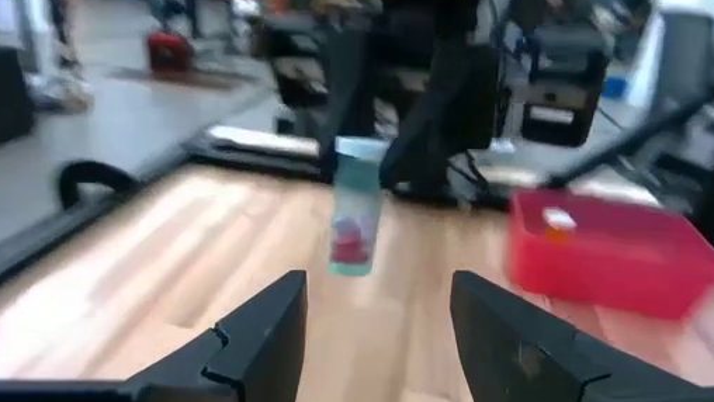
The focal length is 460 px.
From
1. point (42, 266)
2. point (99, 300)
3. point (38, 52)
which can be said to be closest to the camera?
point (99, 300)

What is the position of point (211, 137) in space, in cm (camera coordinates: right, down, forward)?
(-24.9, -10.9, 77.5)

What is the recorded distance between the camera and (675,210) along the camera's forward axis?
24.62 inches

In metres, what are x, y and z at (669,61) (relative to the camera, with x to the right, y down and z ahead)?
(1.397, -0.624, 2.068)

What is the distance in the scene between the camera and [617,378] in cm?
6.0

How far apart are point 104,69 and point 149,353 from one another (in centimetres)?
544.4

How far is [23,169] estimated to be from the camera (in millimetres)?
2594

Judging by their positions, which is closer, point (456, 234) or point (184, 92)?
point (456, 234)

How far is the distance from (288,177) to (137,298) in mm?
326

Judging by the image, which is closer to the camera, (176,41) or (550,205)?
(550,205)

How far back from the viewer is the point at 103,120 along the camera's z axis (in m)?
3.542

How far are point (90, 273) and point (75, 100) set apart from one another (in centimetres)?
388.3

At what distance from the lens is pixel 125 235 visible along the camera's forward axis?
0.506 metres

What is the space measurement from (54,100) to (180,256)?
153.39 inches

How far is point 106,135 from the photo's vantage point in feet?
10.567

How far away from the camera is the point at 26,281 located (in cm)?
41.4

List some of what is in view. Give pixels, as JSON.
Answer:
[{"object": "medicine bottle", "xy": [356, 225]}]

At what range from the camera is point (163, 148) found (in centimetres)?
309.3
